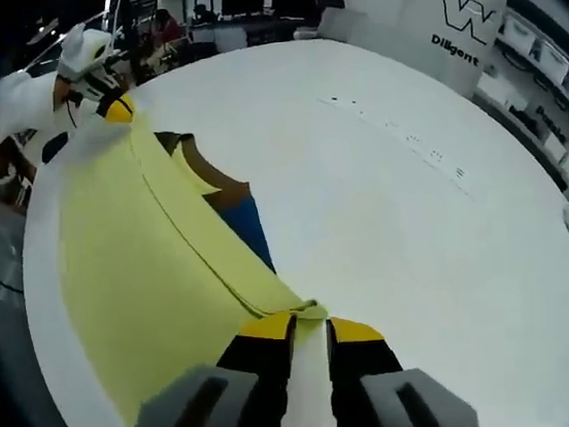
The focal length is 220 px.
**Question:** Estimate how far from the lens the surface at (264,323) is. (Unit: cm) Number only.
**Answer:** 9.6

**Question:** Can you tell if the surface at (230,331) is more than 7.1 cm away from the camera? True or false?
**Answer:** True.

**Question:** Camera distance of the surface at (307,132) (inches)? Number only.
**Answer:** 10.1

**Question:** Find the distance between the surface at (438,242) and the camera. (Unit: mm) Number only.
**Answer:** 162

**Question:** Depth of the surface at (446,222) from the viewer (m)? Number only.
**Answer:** 0.174

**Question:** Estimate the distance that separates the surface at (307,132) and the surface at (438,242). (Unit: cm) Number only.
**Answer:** 19.4

